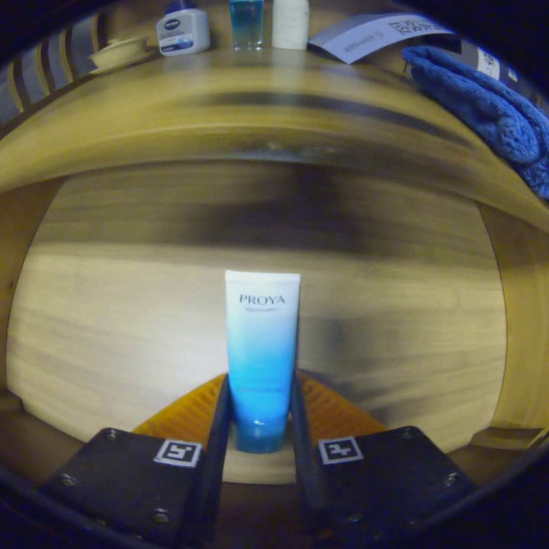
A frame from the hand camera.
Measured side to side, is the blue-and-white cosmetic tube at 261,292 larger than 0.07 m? no
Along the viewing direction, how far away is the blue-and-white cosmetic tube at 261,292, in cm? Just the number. 11.2
